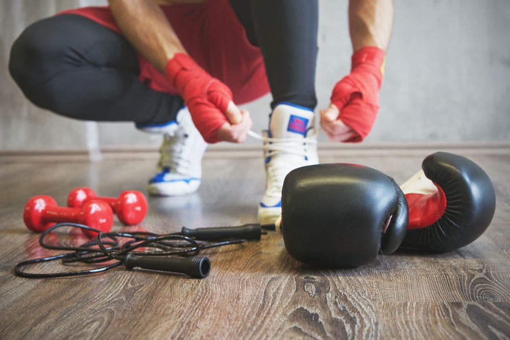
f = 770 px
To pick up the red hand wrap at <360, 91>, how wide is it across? ~0.08 meters
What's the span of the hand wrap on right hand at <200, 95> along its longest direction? ~0.17 meters
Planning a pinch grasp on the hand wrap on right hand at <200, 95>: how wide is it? ~0.08 meters
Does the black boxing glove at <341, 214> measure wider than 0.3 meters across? no
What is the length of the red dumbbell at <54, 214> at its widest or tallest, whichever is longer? ~0.16 meters
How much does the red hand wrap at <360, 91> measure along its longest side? ~0.17 meters
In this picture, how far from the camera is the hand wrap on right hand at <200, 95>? ~1.38 meters
